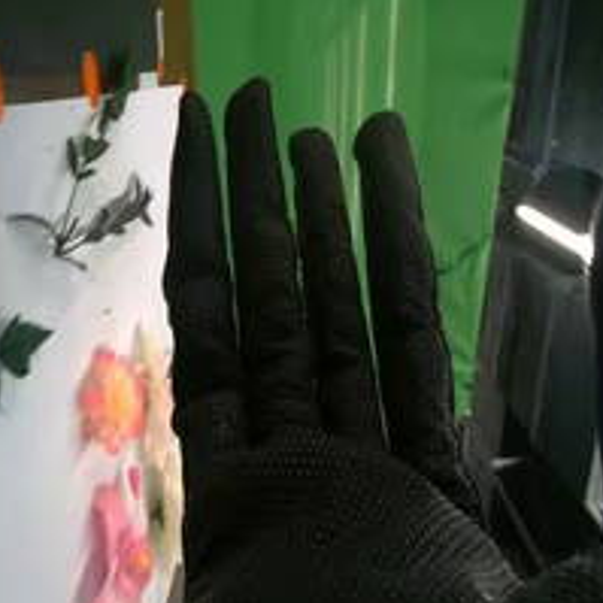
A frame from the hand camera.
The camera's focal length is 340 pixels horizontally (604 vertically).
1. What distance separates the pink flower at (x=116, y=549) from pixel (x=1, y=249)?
~0.145m.
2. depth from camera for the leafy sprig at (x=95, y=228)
~0.240m.
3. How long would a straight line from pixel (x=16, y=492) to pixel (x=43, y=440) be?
~0.021m.
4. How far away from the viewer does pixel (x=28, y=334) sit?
~0.181m.
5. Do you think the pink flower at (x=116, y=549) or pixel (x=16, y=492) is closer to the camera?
Pixel (x=16, y=492).
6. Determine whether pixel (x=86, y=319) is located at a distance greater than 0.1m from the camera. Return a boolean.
True
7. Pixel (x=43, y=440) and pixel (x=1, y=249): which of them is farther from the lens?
Pixel (x=43, y=440).
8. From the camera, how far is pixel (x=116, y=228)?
~0.268m.
